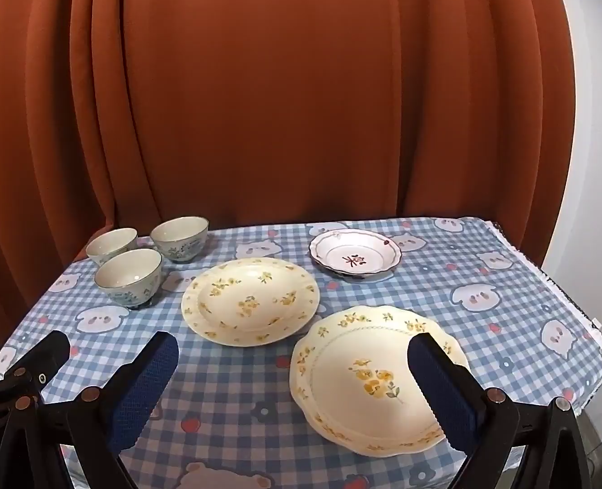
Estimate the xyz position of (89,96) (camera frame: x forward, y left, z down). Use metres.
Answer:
(0.422, 0.468, -0.342)

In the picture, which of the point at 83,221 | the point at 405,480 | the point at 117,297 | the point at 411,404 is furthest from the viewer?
the point at 83,221

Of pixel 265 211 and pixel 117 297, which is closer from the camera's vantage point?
pixel 117 297

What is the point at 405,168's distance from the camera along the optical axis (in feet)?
2.167

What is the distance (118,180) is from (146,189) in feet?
0.257

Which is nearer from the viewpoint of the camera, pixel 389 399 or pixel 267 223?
pixel 389 399

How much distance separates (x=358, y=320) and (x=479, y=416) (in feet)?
1.013

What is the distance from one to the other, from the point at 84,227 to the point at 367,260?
0.752 meters

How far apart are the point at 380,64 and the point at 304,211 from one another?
0.398m

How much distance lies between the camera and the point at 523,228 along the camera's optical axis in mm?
595

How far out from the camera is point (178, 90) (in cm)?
49.0

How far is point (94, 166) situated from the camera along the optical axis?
0.499 m

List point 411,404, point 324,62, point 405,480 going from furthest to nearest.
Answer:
point 324,62 > point 411,404 > point 405,480

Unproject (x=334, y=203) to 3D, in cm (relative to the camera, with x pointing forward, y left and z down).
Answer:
(67.4, -8.2, -10.0)

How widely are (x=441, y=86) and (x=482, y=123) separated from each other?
17.1cm

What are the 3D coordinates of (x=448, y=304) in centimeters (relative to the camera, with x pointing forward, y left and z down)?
(41.5, -25.0, 9.9)

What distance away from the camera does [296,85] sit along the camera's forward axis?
51.9 centimetres

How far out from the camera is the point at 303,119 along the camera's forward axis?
56.1 centimetres

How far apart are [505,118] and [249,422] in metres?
0.883

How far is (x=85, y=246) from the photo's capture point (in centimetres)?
57.3

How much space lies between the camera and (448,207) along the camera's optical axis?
2.335 feet

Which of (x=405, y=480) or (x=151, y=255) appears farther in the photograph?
(x=151, y=255)

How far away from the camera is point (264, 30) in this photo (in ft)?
1.470
